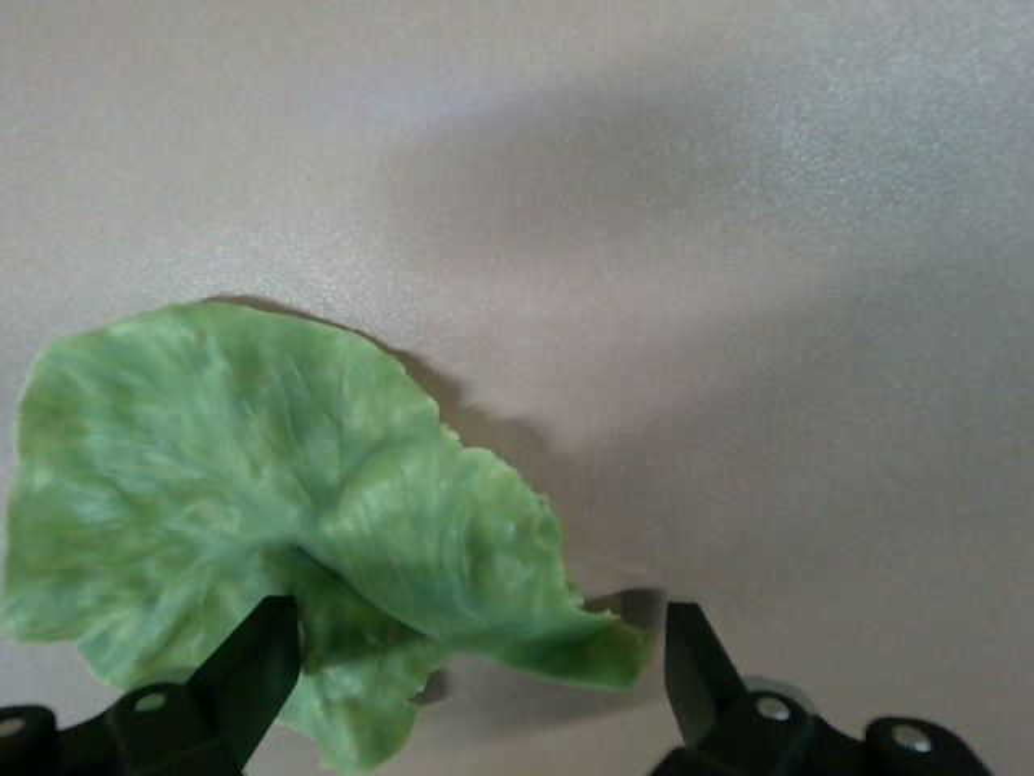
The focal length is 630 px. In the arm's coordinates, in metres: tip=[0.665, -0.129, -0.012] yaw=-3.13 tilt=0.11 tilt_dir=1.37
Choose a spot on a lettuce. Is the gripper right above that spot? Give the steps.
Lettuce: pixel (277, 534)
Where the gripper would land: (482, 631)
Offset right in the image: about -0.047 m
Offset up in the image: about 0.034 m
Image right, in the arm's axes = (cos(yaw), sin(yaw)) = (cos(-3.13), sin(-3.13)) = (-1.000, -0.012)
Image up, in the arm's axes = (-sin(yaw), cos(yaw)) = (0.012, -1.000)
Move = offset right * image right + offset up * image up = -0.047 * (-1.000, -0.012) + 0.034 * (0.012, -1.000) = (0.047, -0.033) m
Goal = tip + move = (0.665, -0.129) + (0.047, -0.033) = (0.712, -0.162) m
Length of the move = sqrt(0.047^2 + (-0.033)^2) = 0.057 m
Lined up (within 0.02 m)? 0.057 >= 0.02, so no
